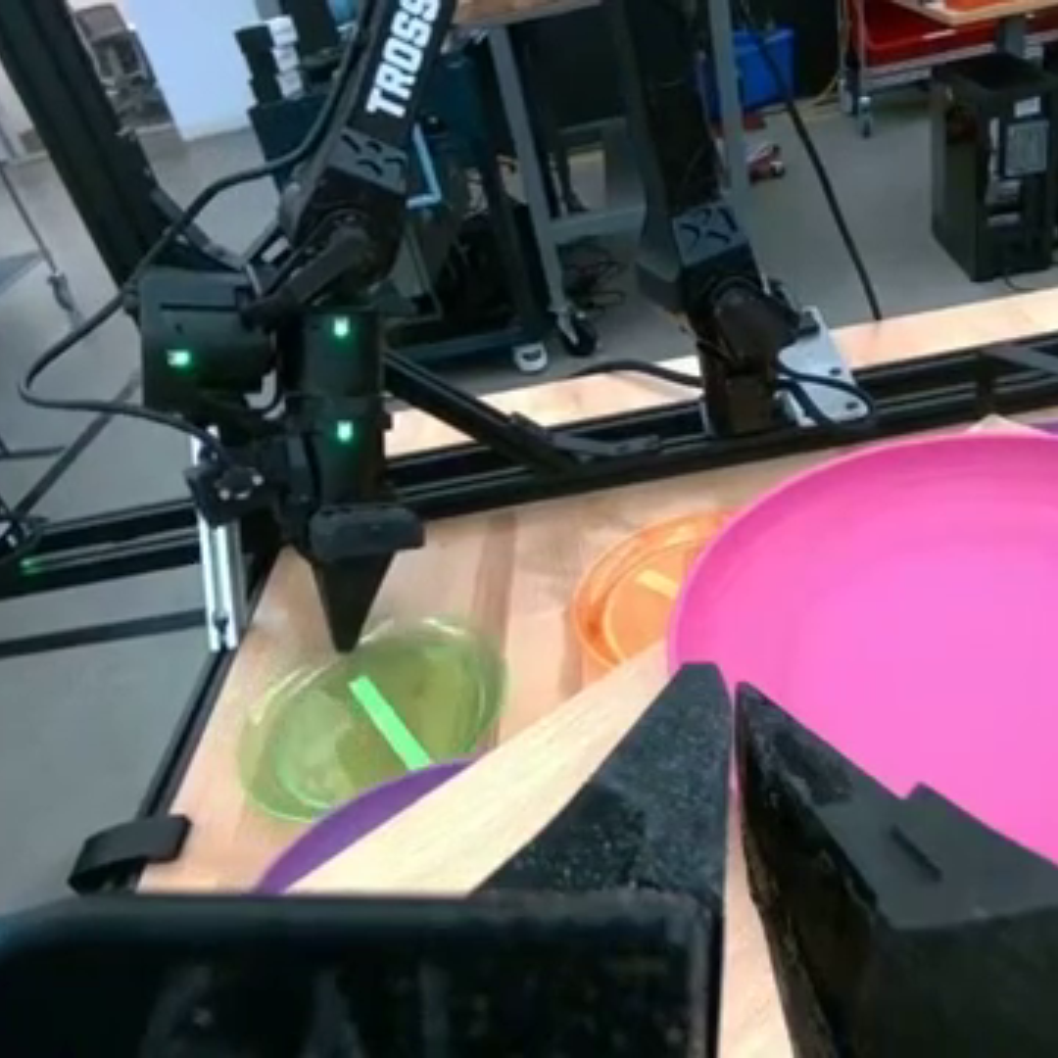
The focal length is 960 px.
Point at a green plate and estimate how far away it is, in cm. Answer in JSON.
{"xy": [365, 718], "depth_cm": 54.4}
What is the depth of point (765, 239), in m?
3.224
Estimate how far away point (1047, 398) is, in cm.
65.6
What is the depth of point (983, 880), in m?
0.060
